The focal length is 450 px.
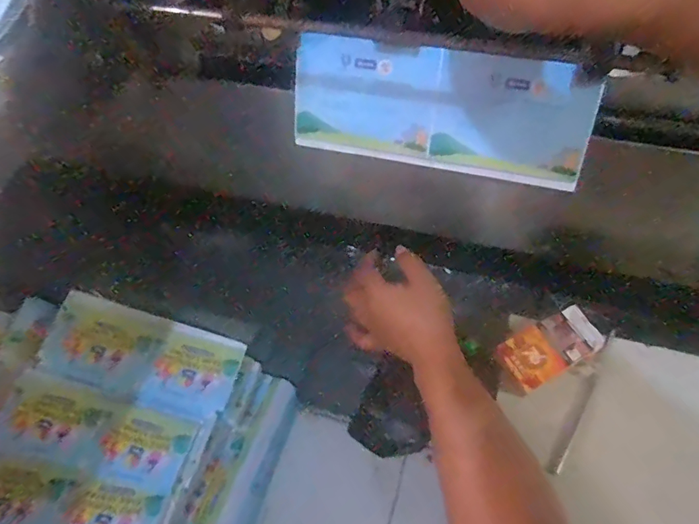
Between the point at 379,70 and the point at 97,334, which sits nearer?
the point at 379,70

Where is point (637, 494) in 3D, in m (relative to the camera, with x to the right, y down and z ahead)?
(0.265, 0.213, 0.387)

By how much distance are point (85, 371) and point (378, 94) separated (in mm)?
687

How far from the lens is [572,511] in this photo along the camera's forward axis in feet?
1.24

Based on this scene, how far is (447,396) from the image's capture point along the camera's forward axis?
0.39 meters

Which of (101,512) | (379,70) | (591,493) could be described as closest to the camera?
(591,493)

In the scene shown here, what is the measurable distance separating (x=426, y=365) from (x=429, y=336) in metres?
0.03

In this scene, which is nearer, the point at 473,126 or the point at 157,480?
the point at 473,126

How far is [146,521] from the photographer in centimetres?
71.0

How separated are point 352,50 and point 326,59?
3.2 cm

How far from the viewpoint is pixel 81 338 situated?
828mm

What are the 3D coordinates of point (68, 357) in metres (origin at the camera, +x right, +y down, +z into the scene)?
(-0.481, 0.164, 0.824)

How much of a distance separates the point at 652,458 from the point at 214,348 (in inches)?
26.12

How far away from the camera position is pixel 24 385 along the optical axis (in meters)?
0.83

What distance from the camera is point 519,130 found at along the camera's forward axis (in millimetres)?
435

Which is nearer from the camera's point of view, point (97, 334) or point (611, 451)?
point (611, 451)

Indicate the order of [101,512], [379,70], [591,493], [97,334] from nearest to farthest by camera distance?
[591,493], [379,70], [101,512], [97,334]

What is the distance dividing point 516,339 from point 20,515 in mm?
793

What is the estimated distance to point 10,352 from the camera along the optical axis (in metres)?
0.92

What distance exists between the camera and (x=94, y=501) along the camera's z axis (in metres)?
0.73

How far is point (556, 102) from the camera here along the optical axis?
0.41 m

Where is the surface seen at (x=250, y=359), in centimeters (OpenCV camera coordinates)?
(-19.2, 19.3, 91.3)

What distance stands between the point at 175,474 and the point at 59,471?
7.23 inches
